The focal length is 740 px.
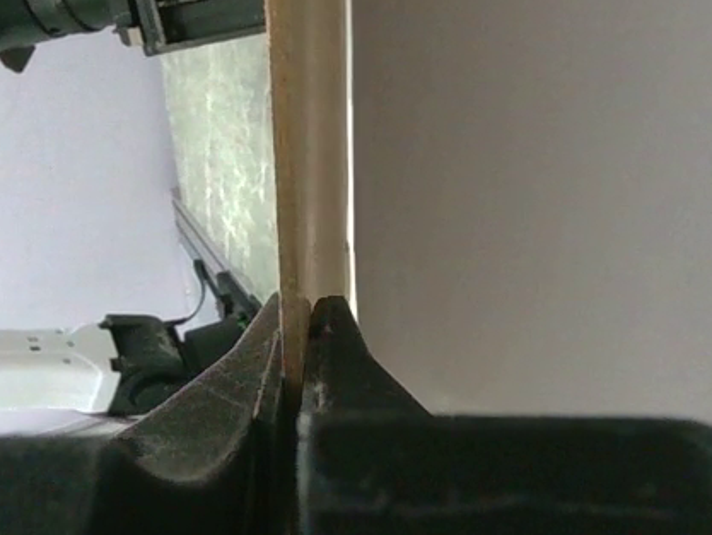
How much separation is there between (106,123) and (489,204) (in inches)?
25.99

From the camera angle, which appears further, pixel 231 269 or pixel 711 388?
pixel 231 269

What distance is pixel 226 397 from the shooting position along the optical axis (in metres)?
0.091

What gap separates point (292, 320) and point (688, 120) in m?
0.160

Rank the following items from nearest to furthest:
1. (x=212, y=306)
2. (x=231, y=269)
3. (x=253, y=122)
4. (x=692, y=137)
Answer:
(x=692, y=137) < (x=253, y=122) < (x=231, y=269) < (x=212, y=306)

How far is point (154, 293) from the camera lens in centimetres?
98.1

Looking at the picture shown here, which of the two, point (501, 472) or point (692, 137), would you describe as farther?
point (692, 137)

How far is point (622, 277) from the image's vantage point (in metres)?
0.259

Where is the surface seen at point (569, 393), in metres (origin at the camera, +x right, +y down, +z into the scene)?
(0.086, 0.050, 0.304)

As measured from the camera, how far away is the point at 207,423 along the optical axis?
0.269 ft

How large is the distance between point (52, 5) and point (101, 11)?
0.087 feet

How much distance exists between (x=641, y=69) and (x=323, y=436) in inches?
8.75

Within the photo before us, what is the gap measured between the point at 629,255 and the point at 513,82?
0.254 feet

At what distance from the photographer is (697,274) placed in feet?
0.755

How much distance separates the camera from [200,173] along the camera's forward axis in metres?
0.780

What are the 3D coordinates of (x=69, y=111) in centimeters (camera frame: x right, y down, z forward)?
(-32.8, -17.8, 82.8)

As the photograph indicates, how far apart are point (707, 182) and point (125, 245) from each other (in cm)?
81.7

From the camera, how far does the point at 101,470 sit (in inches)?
1.32

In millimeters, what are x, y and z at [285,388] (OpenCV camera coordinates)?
(-9, 15, 97)

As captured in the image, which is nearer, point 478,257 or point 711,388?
point 711,388

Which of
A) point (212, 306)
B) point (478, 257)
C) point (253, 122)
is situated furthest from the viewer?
point (212, 306)

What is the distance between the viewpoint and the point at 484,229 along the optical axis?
0.318 metres

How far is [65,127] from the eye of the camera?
0.833 m
